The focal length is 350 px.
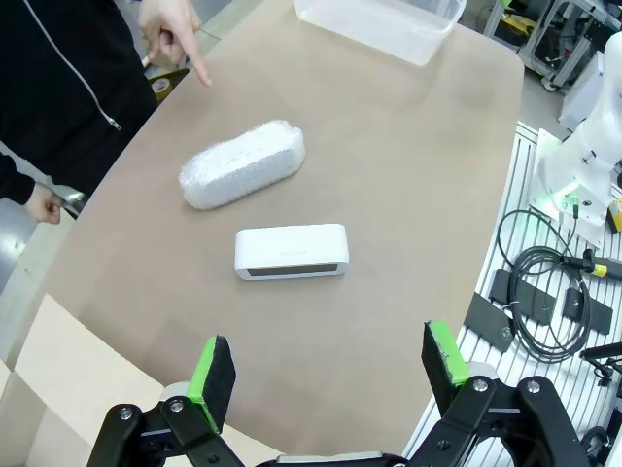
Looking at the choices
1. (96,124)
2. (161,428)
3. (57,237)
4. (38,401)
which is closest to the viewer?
(161,428)

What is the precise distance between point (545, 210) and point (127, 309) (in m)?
0.814

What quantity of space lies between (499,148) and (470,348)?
0.358 m

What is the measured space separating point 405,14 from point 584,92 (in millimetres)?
1567

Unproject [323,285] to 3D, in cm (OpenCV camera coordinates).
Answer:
(1.8, 6.5, 46.2)

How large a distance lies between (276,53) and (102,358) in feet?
1.904

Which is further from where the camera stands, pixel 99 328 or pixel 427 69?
pixel 427 69

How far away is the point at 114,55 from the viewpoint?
52.0cm

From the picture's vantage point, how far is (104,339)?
0.432 meters

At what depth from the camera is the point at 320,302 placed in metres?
0.454

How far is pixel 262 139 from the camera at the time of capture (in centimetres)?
44.6

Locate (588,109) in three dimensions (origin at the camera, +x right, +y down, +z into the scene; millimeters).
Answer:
(1622, -740, 1480)

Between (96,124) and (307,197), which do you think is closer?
(307,197)

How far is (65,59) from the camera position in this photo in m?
0.427

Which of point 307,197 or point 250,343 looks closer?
point 250,343

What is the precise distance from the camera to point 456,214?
49.6 centimetres

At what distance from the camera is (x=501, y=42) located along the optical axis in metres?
1.739

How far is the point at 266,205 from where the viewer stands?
49.9 cm

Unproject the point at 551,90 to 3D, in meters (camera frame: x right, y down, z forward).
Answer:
(1.572, -0.946, 1.759)

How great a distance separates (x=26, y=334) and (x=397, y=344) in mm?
581

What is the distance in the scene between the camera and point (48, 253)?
139.8cm

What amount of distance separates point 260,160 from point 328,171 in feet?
0.387

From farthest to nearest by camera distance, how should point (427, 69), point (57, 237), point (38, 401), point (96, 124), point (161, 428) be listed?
point (57, 237) → point (427, 69) → point (96, 124) → point (38, 401) → point (161, 428)
